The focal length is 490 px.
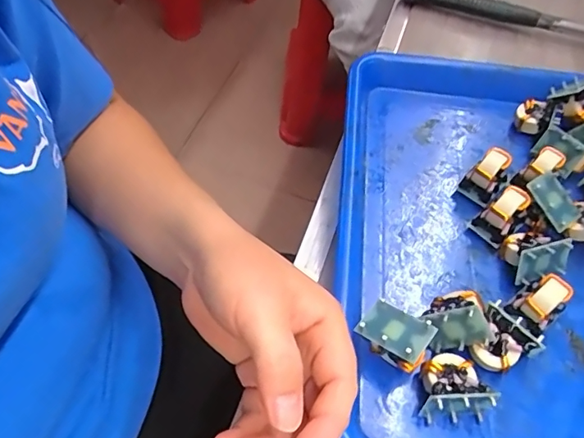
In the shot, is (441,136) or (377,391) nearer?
(377,391)

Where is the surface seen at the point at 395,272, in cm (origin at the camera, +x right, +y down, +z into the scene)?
(7.1, 3.7, 33.3)

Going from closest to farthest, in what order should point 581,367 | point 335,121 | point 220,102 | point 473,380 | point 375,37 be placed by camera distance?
point 473,380
point 581,367
point 375,37
point 335,121
point 220,102

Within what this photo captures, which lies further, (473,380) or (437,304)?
(437,304)

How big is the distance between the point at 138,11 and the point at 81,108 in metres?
1.734

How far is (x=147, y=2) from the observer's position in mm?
1840

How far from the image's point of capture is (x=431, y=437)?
0.274 meters

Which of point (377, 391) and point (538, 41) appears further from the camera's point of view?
point (538, 41)

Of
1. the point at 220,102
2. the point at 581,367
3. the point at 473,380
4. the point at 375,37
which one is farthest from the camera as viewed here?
the point at 220,102

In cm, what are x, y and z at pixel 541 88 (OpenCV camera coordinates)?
(20.9, -10.9, 41.0)

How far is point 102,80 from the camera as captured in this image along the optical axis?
34.7 cm

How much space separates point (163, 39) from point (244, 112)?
1.398 ft

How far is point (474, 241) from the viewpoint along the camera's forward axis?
353 millimetres

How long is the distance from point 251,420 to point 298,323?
2.27 inches

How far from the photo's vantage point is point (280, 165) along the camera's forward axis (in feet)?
5.023

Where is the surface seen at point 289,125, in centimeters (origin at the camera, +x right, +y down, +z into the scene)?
(-0.6, -26.8, 141.0)

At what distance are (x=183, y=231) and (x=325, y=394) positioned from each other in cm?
11.5

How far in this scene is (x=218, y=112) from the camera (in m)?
1.857

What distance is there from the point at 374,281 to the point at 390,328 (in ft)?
0.176

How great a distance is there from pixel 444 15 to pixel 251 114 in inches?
52.34

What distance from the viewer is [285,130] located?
142.8 centimetres

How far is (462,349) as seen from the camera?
0.956 ft

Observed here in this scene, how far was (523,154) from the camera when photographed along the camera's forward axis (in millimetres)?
398
